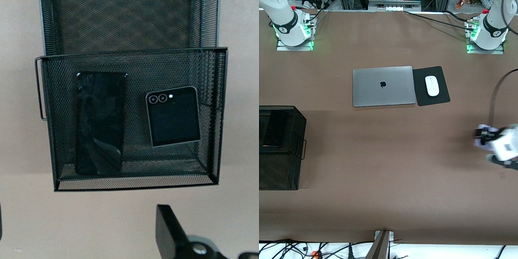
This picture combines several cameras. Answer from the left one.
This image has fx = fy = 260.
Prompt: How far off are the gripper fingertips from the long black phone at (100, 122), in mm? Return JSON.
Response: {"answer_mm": 224}

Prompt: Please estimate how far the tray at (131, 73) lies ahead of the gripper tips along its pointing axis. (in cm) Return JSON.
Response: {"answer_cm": 22.3}

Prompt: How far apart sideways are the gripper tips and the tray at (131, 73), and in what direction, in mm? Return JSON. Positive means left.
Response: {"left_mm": -59}

